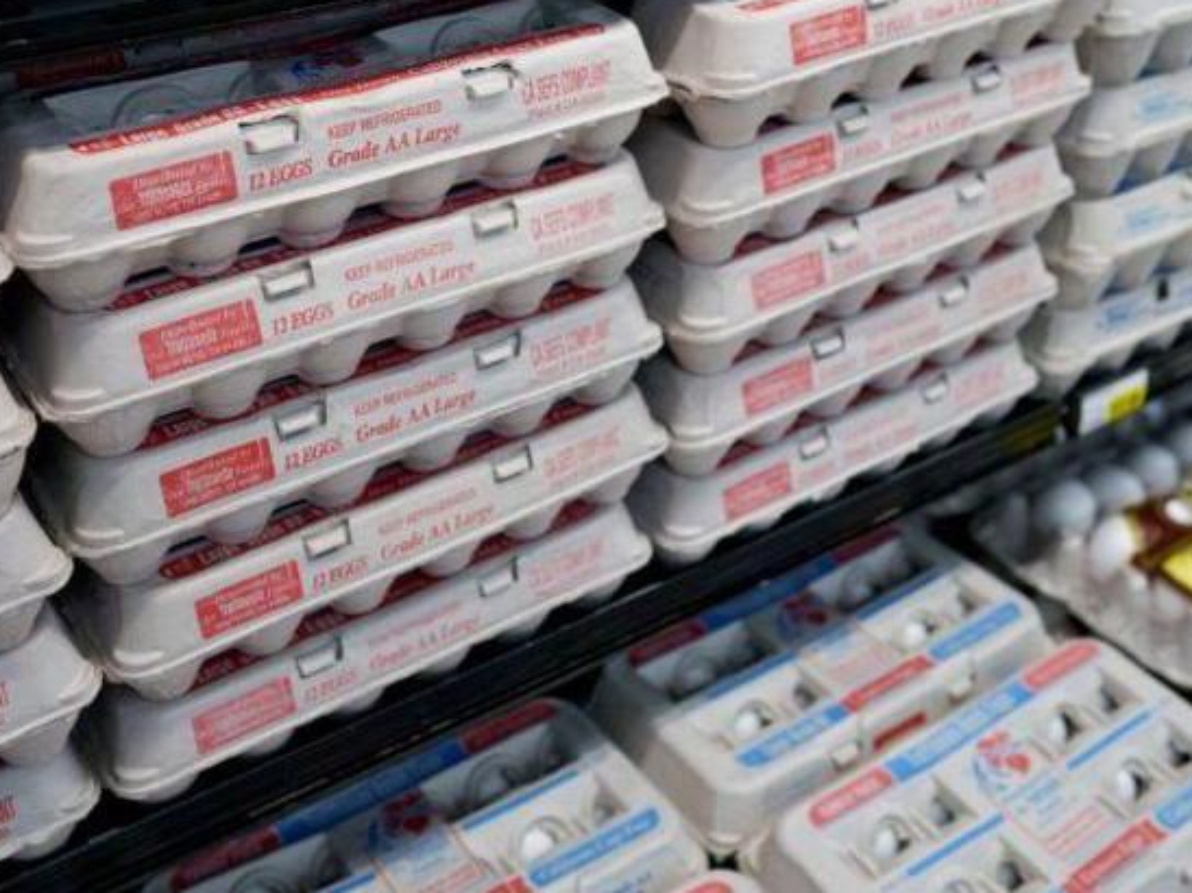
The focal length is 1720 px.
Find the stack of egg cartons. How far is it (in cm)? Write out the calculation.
Pixel: (327, 362)
Endpoints: (112, 787), (517, 3)
Span in the image = √((517 − 112)² + (787 − 3)²) = 882 px
Physical span ≈ 37.7 cm
Depth = focal length × physical span ÷ span in the image = 1720 × 37.7 ÷ 882 = 73.5 cm
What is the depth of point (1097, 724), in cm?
94.2
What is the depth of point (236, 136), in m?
0.660
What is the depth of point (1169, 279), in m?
1.052
